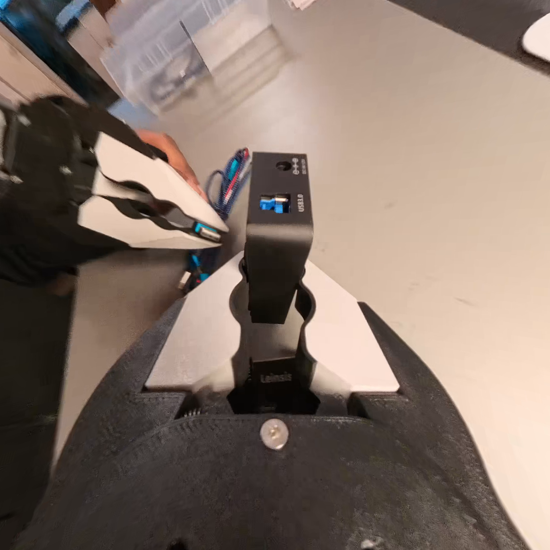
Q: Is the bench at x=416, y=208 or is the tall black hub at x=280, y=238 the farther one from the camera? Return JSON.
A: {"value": "bench"}
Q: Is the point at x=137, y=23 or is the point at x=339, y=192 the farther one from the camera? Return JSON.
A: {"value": "point at x=137, y=23"}
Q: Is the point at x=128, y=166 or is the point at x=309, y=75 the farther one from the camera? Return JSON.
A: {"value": "point at x=309, y=75"}
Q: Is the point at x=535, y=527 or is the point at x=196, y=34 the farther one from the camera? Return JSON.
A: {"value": "point at x=196, y=34"}
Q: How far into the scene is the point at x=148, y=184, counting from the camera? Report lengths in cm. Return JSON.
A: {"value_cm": 15.6}
